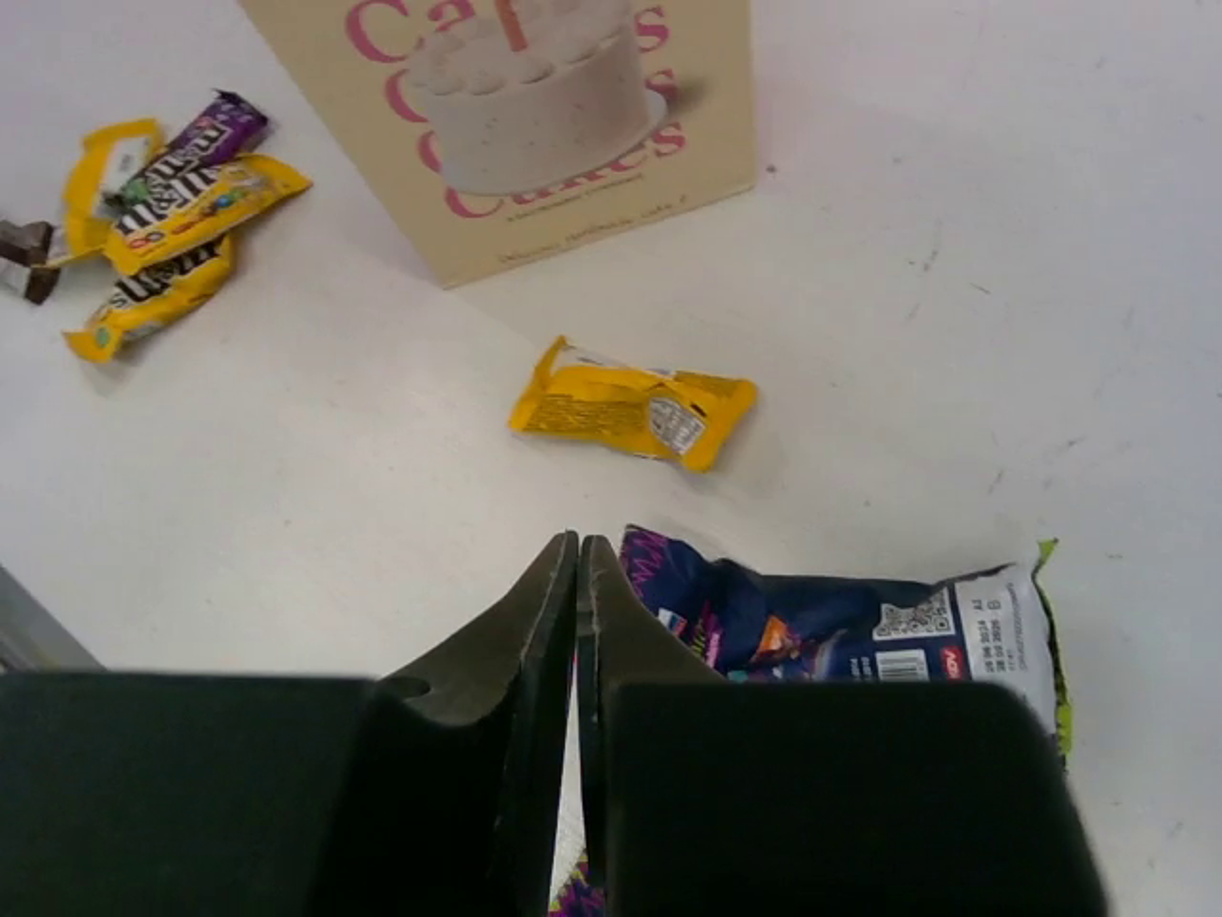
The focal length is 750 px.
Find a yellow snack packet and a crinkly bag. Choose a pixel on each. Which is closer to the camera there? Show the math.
Yellow snack packet: at (146, 300), depth ≈ 49.6 cm
Crinkly bag: at (978, 625), depth ≈ 30.3 cm
Depths: 30.3 < 49.6
Closer to the camera: crinkly bag
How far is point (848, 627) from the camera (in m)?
0.332
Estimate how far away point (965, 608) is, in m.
0.307
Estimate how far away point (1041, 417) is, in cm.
38.6
